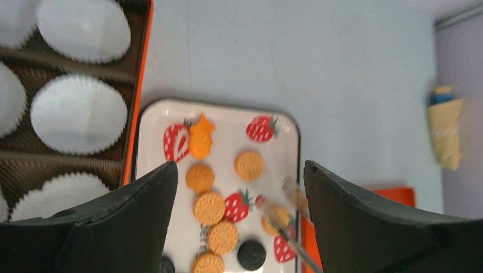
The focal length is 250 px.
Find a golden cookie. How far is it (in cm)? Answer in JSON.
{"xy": [224, 231], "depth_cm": 36.0}
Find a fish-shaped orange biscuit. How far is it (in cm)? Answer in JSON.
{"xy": [200, 143], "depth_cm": 34.7}
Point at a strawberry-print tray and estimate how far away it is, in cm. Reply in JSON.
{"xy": [262, 131], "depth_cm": 40.9}
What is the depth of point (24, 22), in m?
0.285
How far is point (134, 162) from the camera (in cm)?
31.5
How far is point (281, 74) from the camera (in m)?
0.438
